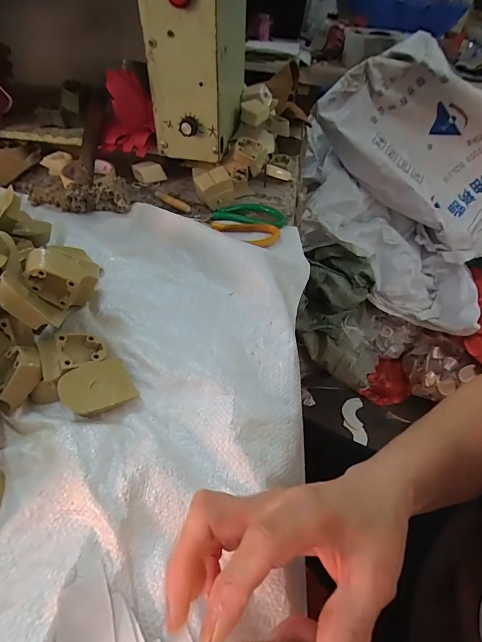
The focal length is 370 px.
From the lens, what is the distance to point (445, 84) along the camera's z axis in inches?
38.48

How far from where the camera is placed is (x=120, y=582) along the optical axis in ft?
0.717

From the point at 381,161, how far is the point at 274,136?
0.437m

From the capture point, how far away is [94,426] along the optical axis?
283mm

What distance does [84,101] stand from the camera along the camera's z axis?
59.6 centimetres

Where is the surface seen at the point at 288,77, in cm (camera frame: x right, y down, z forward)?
(10.6, -54.0, 81.3)

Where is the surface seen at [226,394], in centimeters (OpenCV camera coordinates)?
(-1.2, 6.2, 31.1)

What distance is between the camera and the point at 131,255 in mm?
458

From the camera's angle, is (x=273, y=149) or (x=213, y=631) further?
(x=273, y=149)

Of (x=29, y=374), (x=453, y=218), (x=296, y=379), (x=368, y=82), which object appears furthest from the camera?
(x=453, y=218)

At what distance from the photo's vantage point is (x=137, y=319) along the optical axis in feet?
1.255

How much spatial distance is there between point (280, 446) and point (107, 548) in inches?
5.40

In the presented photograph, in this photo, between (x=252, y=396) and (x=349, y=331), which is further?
(x=349, y=331)

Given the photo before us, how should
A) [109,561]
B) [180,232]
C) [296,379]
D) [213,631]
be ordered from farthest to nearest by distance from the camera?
[180,232], [296,379], [109,561], [213,631]

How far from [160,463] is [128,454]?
2.8 cm

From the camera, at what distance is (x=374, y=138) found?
0.994 m

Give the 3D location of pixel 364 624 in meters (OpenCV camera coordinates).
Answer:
(0.051, 0.127, 0.153)

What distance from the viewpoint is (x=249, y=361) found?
0.349 meters

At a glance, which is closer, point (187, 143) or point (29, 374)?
point (29, 374)

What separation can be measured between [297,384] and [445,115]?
1.099 metres

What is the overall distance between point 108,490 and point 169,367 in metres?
0.113

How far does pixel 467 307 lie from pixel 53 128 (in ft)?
3.416

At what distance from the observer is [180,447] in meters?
0.285
